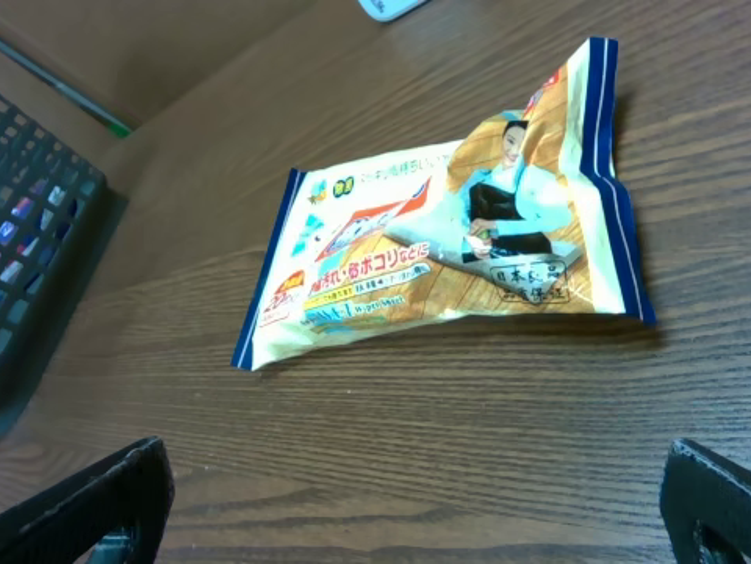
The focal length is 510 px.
* **finger alignment to the packet:** 0.007 metres right, 0.005 metres up
* **the packet forward separation from the jaw tips along the approach axis:** 0.117 metres
